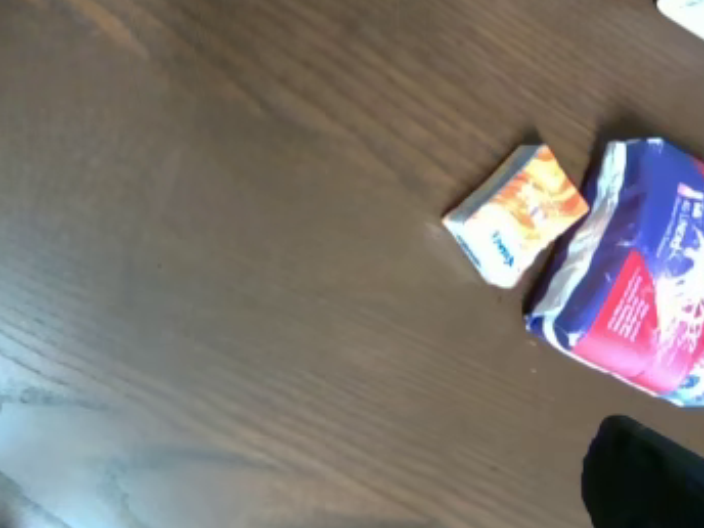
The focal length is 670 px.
Question: Is the orange snack packet on the left or right of the gripper as seen in the photo? Tell me briefly.
Answer: From what I can see, right.

Question: What's the camera's distance to the orange snack packet? Answer in a sentence.
Answer: That's 15.1 inches.

